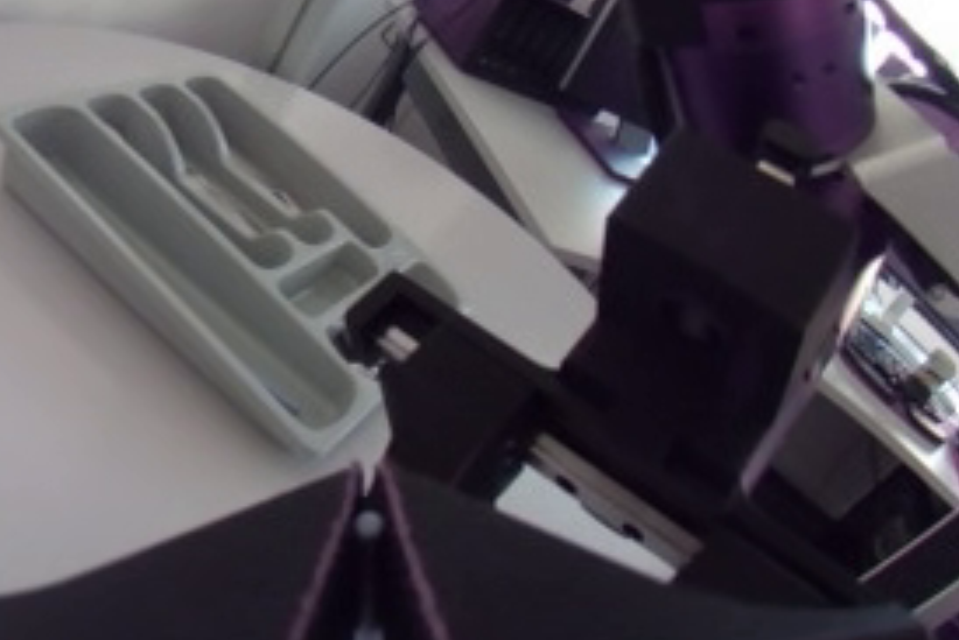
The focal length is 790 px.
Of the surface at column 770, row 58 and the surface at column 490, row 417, the surface at column 490, row 417 is lower.
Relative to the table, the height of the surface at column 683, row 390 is 322 millimetres.
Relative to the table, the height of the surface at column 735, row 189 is 363 millimetres.
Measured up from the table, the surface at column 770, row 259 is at 360 millimetres.
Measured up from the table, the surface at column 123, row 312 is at 0 millimetres.
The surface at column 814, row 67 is 389 millimetres above the table.
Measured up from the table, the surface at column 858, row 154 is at 379 millimetres.
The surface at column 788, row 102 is 379 millimetres above the table.
